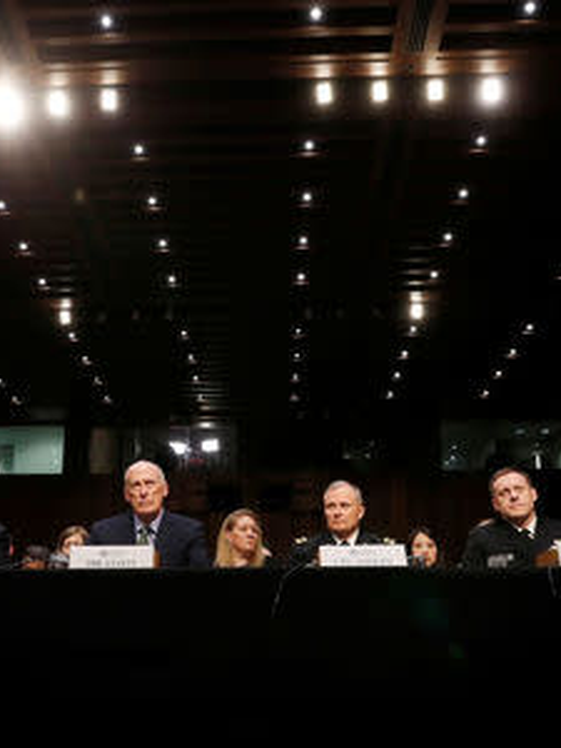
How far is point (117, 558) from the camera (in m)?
2.416
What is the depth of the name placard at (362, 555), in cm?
241.2
